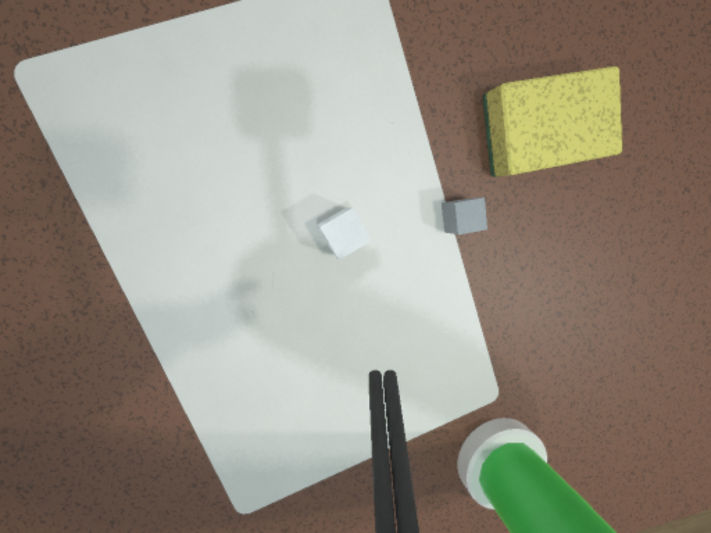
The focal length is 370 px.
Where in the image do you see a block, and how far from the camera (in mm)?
[343, 232], 285 mm

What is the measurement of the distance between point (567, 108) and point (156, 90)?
0.326 m

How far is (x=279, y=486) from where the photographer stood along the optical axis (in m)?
0.343

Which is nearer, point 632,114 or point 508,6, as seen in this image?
point 508,6

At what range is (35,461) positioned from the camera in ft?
0.981

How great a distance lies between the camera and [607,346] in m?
0.393

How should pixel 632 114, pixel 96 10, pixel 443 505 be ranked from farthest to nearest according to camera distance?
1. pixel 443 505
2. pixel 632 114
3. pixel 96 10

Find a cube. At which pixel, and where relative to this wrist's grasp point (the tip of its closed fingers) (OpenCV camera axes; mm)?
(464, 215), offset (80, -89, 155)

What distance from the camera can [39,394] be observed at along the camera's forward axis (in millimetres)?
291

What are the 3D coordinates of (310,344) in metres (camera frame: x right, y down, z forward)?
(-0.040, 0.070, 0.326)

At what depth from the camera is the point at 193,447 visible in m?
0.323

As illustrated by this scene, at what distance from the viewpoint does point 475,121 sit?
324 millimetres

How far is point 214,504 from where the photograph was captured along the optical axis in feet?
1.100

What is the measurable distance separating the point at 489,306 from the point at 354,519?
0.828 feet

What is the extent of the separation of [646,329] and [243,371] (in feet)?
1.388

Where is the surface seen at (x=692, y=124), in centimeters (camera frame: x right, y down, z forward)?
(33.9, -14.3, 36.9)

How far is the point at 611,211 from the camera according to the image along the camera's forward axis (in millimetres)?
367

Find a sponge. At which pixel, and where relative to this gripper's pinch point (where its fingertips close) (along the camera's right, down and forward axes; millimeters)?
(553,121), offset (154, -168, 155)

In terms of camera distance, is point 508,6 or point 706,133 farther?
point 706,133

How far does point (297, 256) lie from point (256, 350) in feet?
0.295
